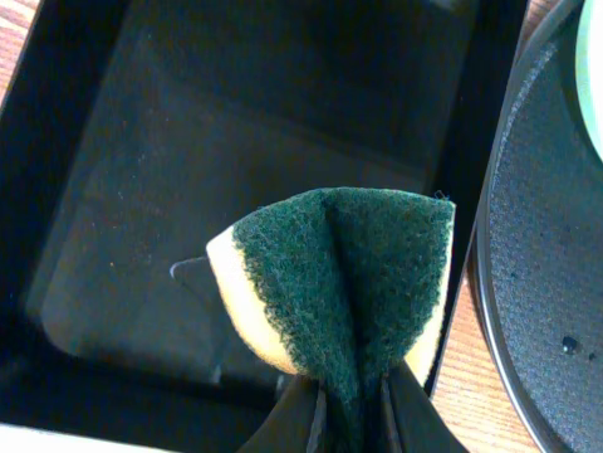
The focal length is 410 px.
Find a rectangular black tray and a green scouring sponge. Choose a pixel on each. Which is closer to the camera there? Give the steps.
Rectangular black tray: pixel (196, 107), depth ≈ 19.9 cm
Green scouring sponge: pixel (331, 262), depth ≈ 9.0 cm
Comparison: 9.0 < 19.9
Closer to the camera: green scouring sponge
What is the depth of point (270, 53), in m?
0.207
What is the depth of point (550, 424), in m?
0.228
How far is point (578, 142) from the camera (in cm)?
23.9
